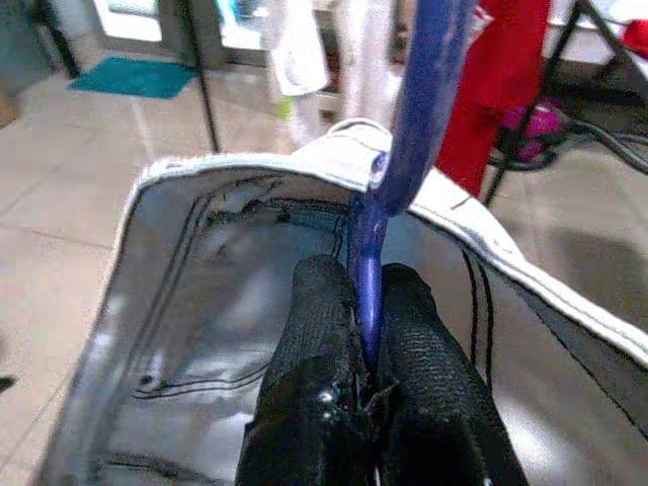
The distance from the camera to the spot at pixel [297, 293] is 7.7cm.
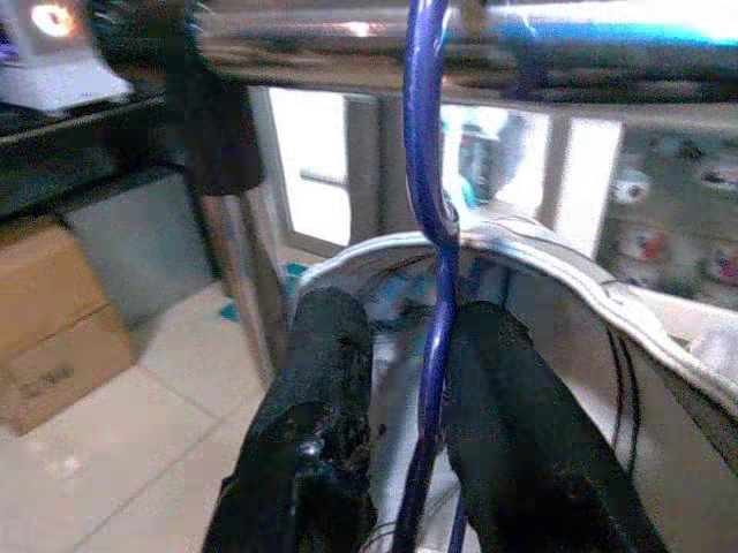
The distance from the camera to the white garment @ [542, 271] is 9.4cm.
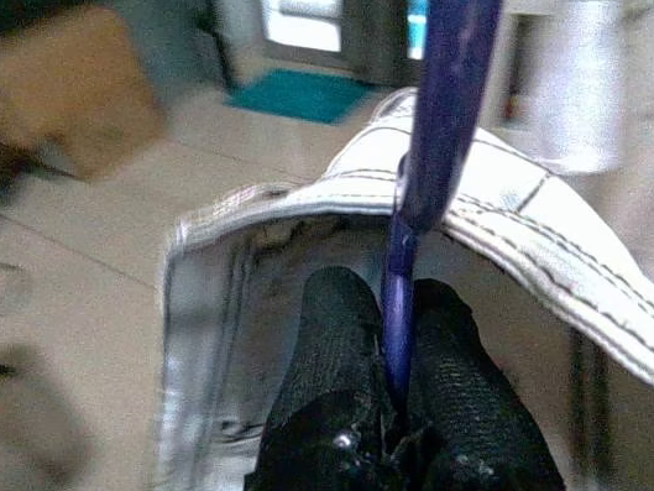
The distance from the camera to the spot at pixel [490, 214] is 8.3cm.
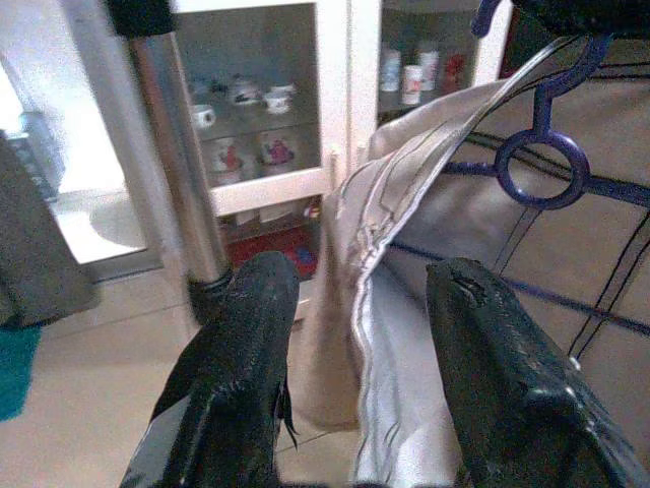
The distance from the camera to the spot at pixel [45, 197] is 102.7cm.
